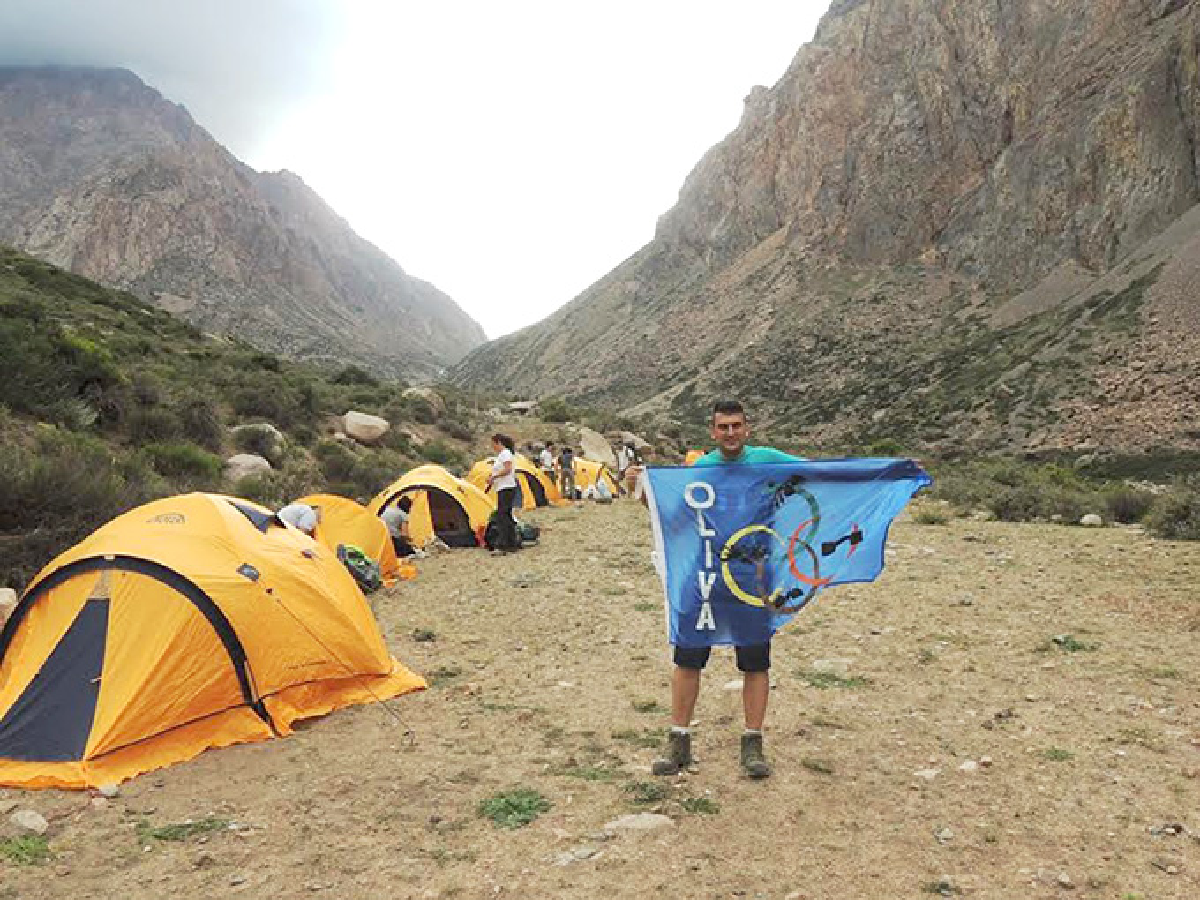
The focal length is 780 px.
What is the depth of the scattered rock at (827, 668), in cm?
692.0
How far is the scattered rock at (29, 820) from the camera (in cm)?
429.3
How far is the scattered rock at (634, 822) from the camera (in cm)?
416.0
